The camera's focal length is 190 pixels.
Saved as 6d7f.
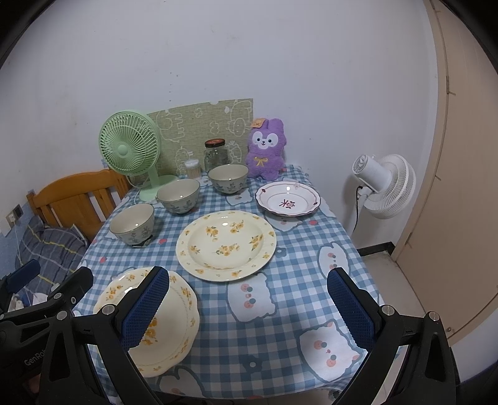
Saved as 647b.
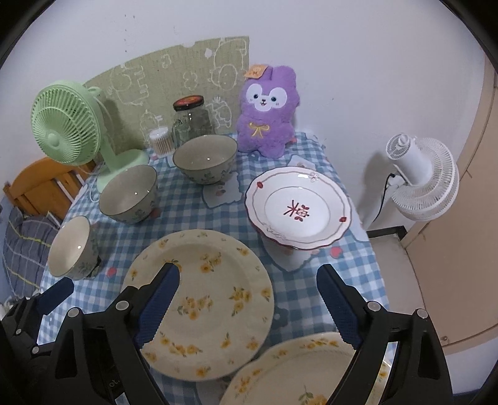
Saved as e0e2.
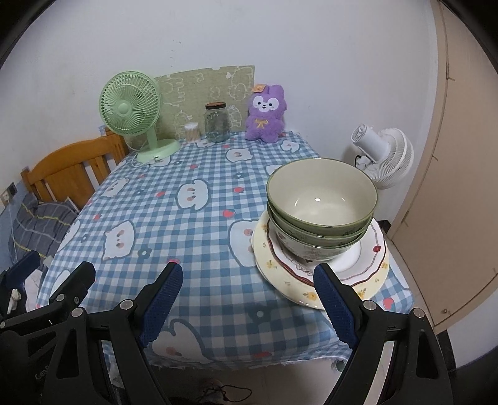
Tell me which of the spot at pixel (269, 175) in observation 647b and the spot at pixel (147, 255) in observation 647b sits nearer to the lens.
The spot at pixel (147, 255) in observation 647b
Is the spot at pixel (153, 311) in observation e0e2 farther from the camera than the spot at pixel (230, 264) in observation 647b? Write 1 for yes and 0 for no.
0
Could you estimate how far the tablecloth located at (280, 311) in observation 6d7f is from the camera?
28.2 centimeters
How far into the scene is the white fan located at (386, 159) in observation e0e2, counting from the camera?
58.9 centimeters
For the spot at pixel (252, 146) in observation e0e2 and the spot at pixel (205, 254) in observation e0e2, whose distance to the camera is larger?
The spot at pixel (252, 146) in observation e0e2
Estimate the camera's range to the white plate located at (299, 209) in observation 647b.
32.2 centimeters
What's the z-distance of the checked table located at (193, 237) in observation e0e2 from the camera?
31.8 centimeters
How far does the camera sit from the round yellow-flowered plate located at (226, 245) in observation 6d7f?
40.7 centimeters
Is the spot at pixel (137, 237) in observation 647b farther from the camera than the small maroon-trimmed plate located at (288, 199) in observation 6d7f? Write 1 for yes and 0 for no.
0
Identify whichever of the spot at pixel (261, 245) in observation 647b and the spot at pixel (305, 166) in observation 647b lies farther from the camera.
The spot at pixel (305, 166) in observation 647b
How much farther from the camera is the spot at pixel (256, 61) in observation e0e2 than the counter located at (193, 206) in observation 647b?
18.9 centimeters
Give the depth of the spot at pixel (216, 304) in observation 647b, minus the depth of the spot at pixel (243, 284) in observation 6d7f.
-10.3 centimeters
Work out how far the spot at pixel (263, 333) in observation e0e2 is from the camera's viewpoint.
19.8 centimeters
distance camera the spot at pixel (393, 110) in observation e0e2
64.8 centimeters
